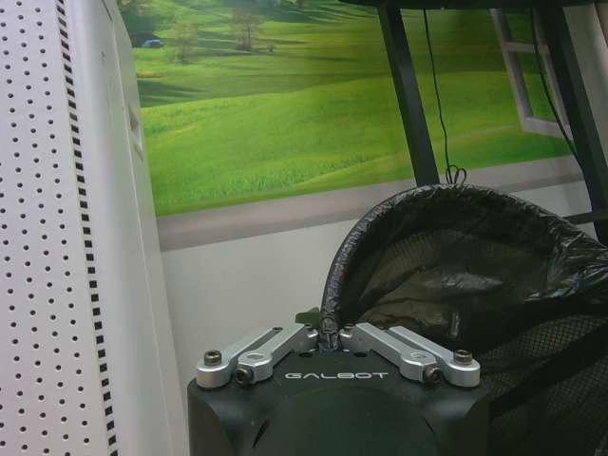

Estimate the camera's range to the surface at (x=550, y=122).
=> 1121 mm
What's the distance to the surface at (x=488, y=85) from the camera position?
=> 1094 mm
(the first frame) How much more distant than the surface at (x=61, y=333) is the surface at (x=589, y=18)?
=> 679 mm
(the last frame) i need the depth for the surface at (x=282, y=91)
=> 971 mm
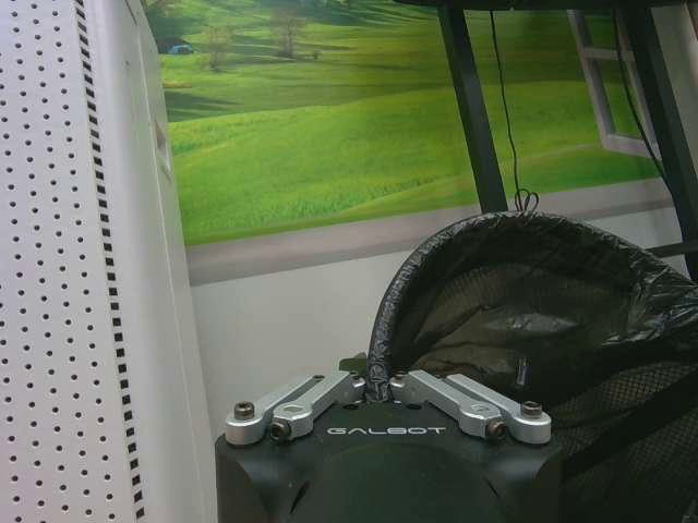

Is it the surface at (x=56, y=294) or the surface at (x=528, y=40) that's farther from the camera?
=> the surface at (x=528, y=40)
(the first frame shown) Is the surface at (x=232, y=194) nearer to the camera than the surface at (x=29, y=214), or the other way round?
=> the surface at (x=29, y=214)
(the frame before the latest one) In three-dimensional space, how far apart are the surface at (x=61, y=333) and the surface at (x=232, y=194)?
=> 586 mm
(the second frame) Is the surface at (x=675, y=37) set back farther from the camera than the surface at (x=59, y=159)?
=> yes
